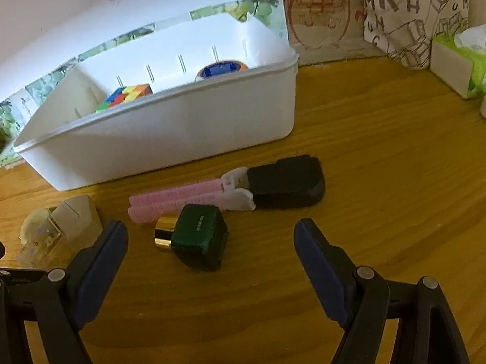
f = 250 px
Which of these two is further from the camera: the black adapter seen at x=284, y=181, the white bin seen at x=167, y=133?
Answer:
the white bin
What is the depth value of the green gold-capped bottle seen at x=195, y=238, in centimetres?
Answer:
14.6 cm
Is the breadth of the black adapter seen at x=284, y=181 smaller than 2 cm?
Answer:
no
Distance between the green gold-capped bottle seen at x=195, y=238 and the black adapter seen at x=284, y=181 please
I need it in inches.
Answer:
3.0 in
